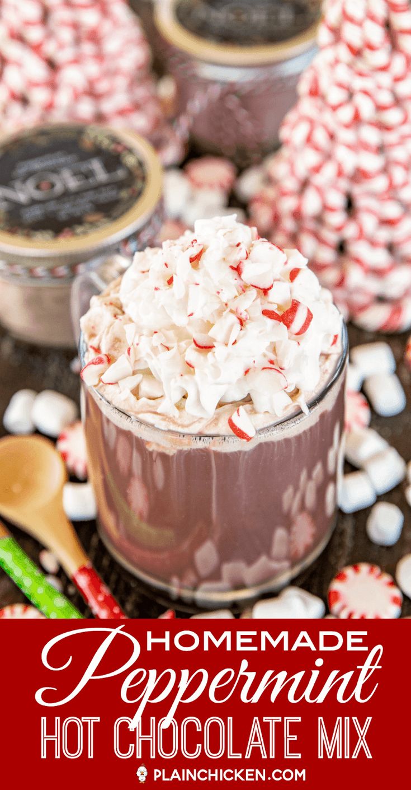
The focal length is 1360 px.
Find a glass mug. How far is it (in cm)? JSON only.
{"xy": [217, 497], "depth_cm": 43.3}
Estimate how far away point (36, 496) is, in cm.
51.0
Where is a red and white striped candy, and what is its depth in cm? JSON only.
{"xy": [364, 593], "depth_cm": 48.3}
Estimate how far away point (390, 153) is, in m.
0.528
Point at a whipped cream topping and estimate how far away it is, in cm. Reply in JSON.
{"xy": [211, 331], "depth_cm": 41.9}
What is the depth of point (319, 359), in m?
0.437
